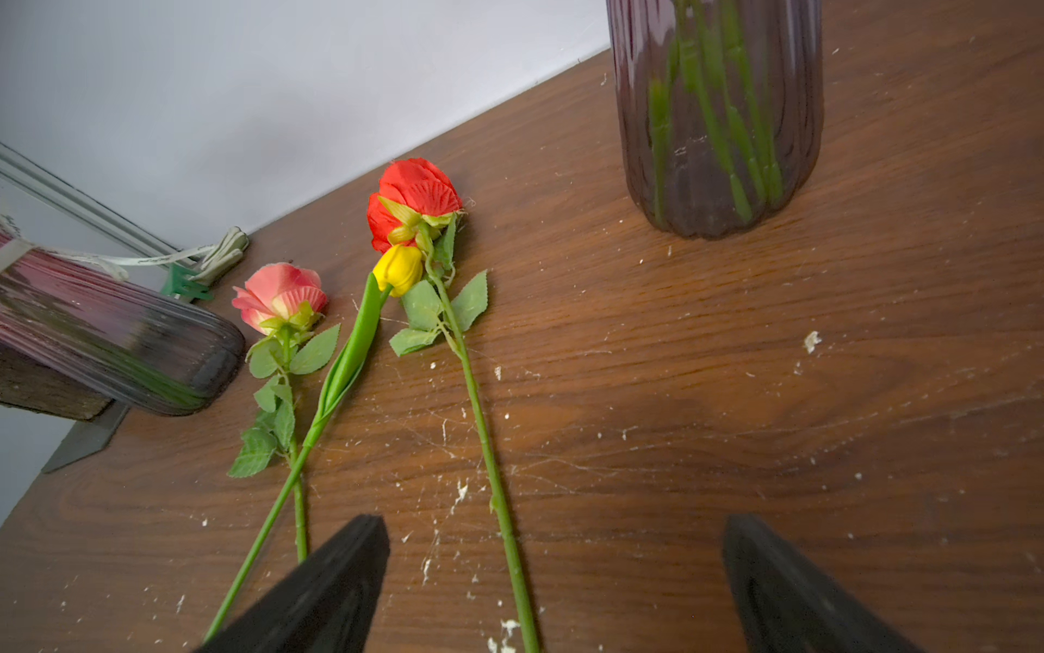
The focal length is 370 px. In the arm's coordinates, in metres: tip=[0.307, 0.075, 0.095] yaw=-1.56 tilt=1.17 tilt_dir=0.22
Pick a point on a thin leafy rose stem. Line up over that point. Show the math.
Thin leafy rose stem: at (527, 624)
Going straight down, the gripper lands at: (623, 572)
Error right in the picture ≈ -0.043 m
Error up in the picture ≈ -0.017 m
Picture right, in the arm's axes = (cos(yaw), sin(yaw)) = (cos(-1.56), sin(-1.56)) = (0.011, -1.000)
Picture up, in the arm's axes = (-sin(yaw), cos(yaw)) = (1.000, 0.011)
Move = error right × picture right + error up × picture up = -0.043 × (0.011, -1.000) + (-0.017) × (1.000, 0.011) = (-0.017, 0.043) m
Target = tip + move = (0.307, 0.075) + (-0.017, 0.043) = (0.290, 0.118) m
Distance to move = √((-0.017)² + 0.043²) = 0.046 m
Lined up already (within 0.02 m)? 0.046 ≥ 0.02, so no
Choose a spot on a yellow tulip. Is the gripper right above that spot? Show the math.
Yellow tulip: at (400, 266)
Going straight down, the gripper lands at: (623, 572)
Error right in the picture ≈ -0.153 m
Error up in the picture ≈ 0.211 m
Picture right, in the arm's axes = (cos(yaw), sin(yaw)) = (cos(-1.56), sin(-1.56)) = (0.011, -1.000)
Picture up, in the arm's axes = (-sin(yaw), cos(yaw)) = (1.000, 0.011)
Move = error right × picture right + error up × picture up = -0.153 × (0.011, -1.000) + 0.211 × (1.000, 0.011) = (0.209, 0.155) m
Target = tip + move = (0.307, 0.075) + (0.209, 0.155) = (0.516, 0.230) m
Distance to move = √(0.209² + 0.155²) = 0.260 m
Lined up (within 0.02 m)? 0.260 ≥ 0.02, so no
